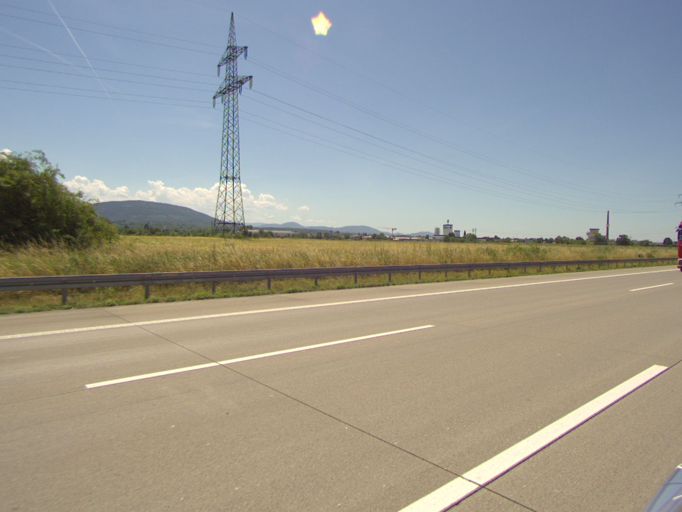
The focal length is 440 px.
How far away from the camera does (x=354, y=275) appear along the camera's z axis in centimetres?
2011

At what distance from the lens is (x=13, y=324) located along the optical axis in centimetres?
826

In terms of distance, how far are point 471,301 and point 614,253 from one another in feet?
128

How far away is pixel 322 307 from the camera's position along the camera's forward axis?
1083 cm

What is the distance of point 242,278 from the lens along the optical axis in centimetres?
1416

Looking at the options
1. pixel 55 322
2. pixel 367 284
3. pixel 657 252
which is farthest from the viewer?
pixel 657 252

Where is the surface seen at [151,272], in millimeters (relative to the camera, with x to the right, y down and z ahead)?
(-5304, 449, 12291)

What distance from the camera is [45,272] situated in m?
13.1

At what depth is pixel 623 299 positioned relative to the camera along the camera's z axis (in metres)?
12.8

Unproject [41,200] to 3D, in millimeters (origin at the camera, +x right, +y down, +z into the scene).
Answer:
(-11686, -2097, 17088)

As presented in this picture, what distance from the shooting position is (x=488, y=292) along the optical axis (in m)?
14.7

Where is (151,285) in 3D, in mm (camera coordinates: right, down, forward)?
(-6240, 923, 14460)

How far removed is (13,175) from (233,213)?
57.8 meters

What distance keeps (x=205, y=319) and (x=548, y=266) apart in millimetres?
29518

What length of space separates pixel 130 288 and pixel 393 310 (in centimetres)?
866

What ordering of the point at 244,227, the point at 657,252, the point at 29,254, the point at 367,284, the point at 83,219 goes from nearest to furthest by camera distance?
the point at 29,254 → the point at 367,284 → the point at 83,219 → the point at 657,252 → the point at 244,227

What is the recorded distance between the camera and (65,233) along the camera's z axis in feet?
59.3

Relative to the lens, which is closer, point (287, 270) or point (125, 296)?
point (125, 296)

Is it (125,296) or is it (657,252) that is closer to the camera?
(125,296)

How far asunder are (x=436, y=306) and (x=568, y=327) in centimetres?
334

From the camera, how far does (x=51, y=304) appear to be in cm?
1053

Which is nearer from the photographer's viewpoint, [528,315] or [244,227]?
[528,315]

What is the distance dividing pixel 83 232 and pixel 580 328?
60.9ft
